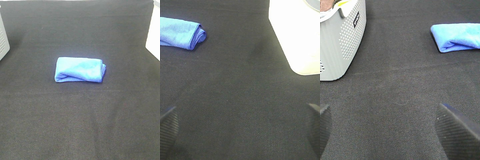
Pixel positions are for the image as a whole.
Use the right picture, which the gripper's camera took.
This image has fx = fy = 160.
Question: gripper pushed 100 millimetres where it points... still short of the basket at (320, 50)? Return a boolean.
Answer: True

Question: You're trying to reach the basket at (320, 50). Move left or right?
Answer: left

